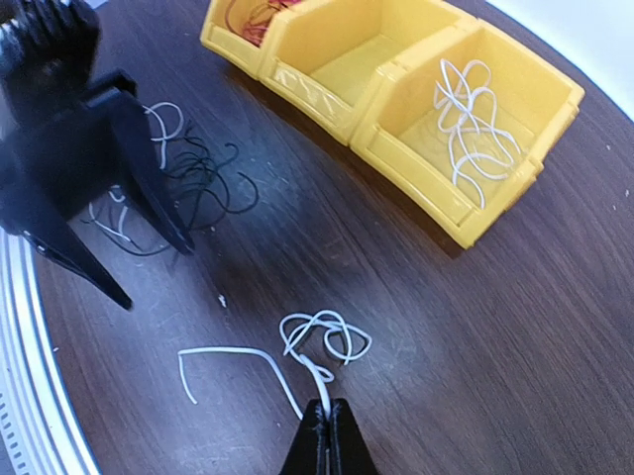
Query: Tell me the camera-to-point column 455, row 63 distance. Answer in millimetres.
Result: 252 millimetres
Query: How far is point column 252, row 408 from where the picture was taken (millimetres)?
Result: 215 millimetres
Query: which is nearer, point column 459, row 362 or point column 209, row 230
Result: point column 459, row 362
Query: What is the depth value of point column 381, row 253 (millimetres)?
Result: 252 millimetres
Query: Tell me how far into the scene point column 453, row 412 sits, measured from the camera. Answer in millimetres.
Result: 203 millimetres
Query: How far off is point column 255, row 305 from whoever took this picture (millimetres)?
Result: 243 millimetres
